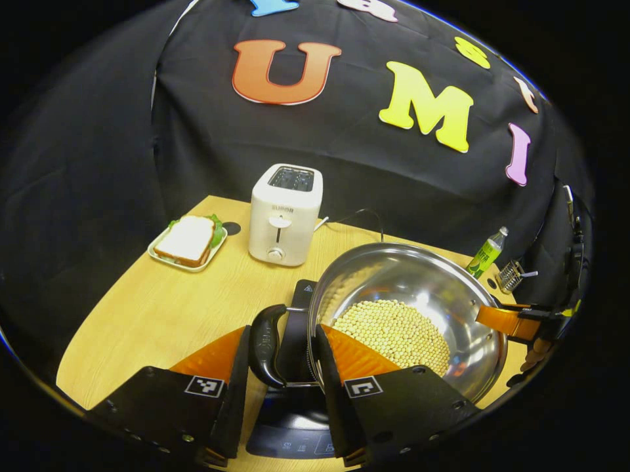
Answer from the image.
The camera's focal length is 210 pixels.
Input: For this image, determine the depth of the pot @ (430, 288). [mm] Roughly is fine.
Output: 263
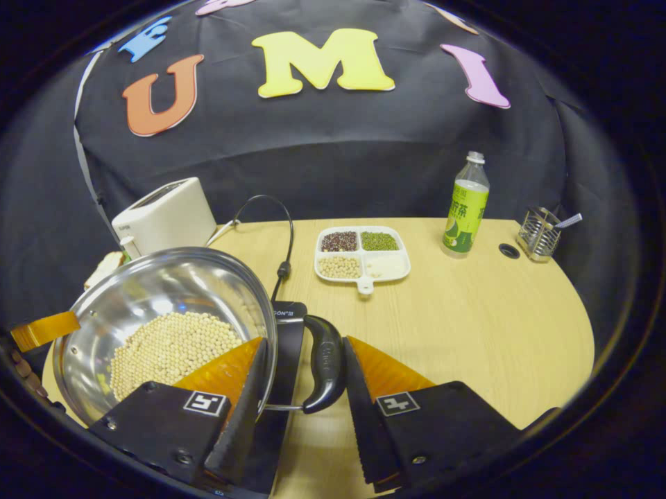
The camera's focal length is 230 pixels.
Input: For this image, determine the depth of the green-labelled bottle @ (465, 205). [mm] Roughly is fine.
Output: 325
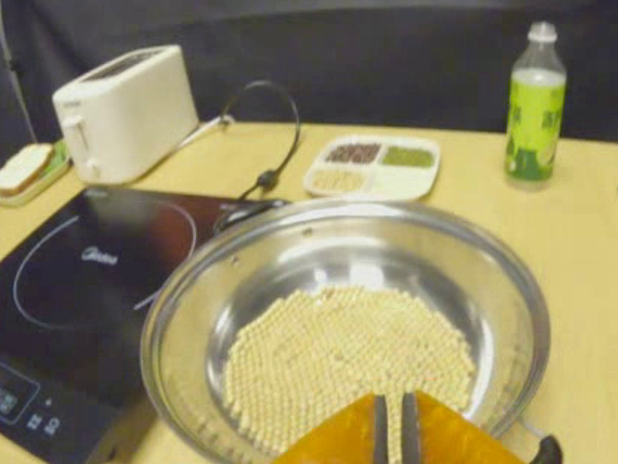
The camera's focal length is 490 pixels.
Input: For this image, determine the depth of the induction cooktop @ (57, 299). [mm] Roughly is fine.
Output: 417
